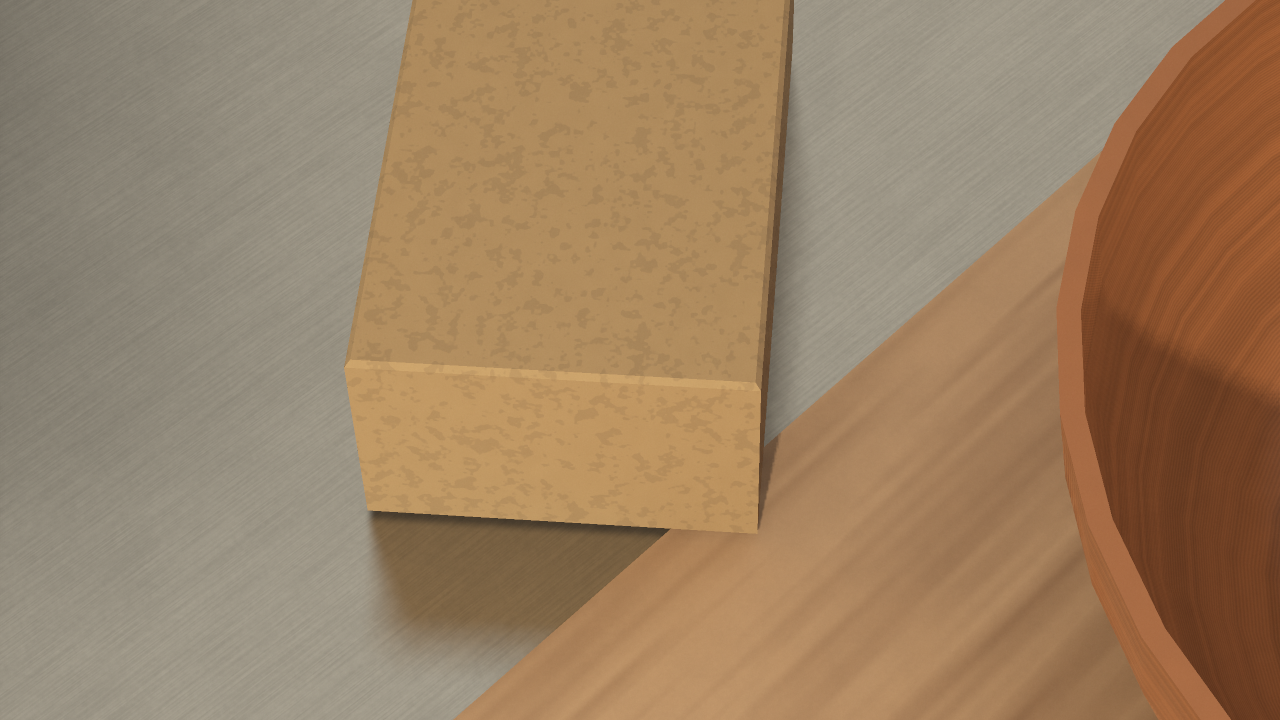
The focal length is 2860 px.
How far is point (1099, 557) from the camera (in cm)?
33.2
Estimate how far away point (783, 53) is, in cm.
41.9
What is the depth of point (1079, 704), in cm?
39.2
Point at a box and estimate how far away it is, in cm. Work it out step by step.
Position in the image: (575, 263)
Endpoints: (368, 240), (776, 269)
Span in pixels = √((776 - 368)² + (269 - 240)²) = 409 px
Real span ≈ 5.7 cm
Distance from the camera = focal length · real span / span in pixels = 2860 · 5.7 / 409 = 39.9 cm
